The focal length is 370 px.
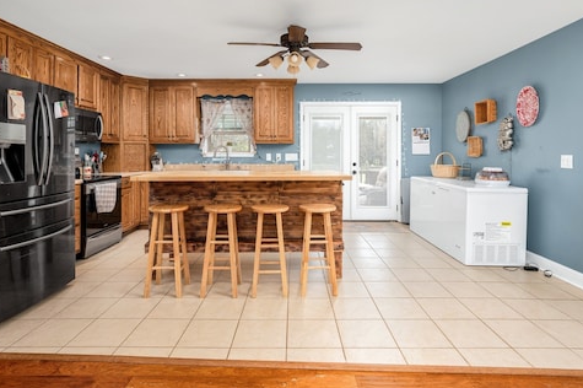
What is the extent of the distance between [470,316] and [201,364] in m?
1.91

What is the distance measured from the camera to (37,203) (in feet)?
9.02

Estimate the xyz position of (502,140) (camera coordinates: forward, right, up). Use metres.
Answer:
(4.26, 2.48, 0.63)

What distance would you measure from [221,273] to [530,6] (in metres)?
3.63

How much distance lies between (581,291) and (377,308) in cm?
188

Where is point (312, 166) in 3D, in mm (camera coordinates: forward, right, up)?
(6236, 358, 483)

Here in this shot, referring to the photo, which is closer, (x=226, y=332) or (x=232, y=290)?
(x=226, y=332)

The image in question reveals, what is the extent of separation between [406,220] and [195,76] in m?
4.11

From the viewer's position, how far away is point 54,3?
2892mm

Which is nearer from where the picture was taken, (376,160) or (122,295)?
(122,295)

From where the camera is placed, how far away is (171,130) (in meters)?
5.90

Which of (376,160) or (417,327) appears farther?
(376,160)

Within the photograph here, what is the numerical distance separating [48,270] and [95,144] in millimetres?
2701

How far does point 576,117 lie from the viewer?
3.23 m

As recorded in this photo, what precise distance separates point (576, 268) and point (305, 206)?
2541mm

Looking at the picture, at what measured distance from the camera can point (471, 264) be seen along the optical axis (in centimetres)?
392

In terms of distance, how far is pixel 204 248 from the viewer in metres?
3.43

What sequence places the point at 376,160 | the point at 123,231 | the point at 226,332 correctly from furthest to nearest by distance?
1. the point at 376,160
2. the point at 123,231
3. the point at 226,332

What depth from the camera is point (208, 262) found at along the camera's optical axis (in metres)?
3.08

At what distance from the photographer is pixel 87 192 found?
410cm

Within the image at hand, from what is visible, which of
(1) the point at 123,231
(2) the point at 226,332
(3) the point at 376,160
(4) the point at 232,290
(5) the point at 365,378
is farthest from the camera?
(3) the point at 376,160

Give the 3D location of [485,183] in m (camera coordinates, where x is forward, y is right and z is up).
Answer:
(3.93, 2.09, 0.12)

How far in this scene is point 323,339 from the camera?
2.39m
